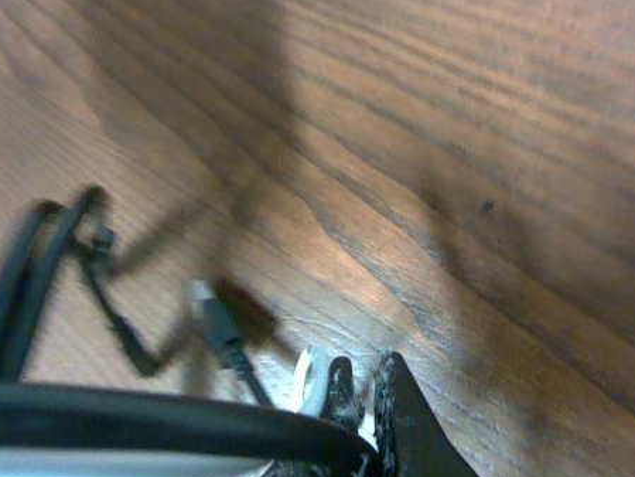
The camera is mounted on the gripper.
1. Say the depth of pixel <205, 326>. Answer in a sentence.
From the viewpoint of this photo, pixel <205, 326> is 17.5 centimetres away.
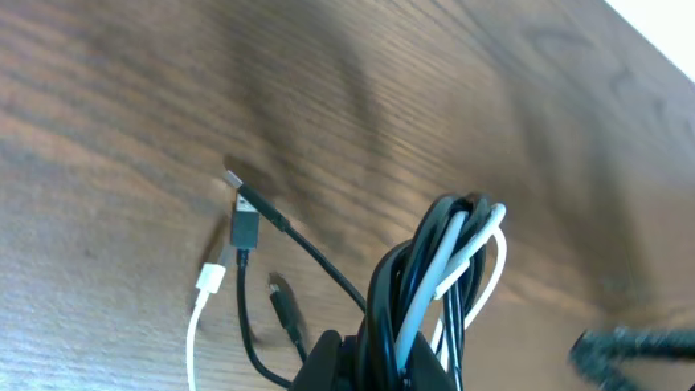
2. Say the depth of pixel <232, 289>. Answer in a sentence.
From the viewpoint of this photo, pixel <232, 289> is 25.0 centimetres away.
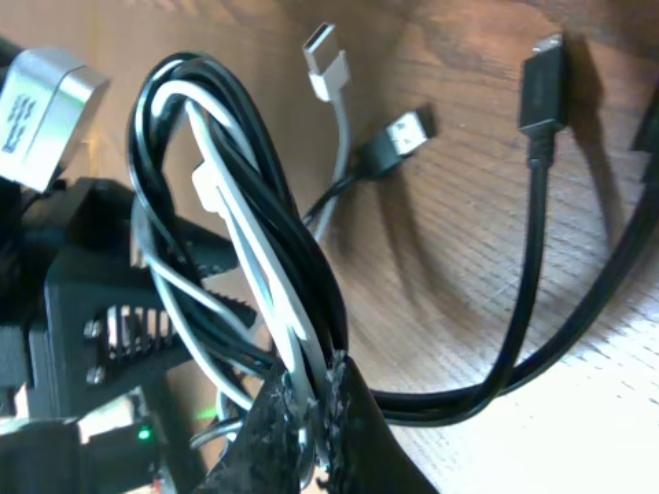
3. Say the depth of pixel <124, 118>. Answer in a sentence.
From the viewpoint of this photo, pixel <124, 118> is 56.4 centimetres away.
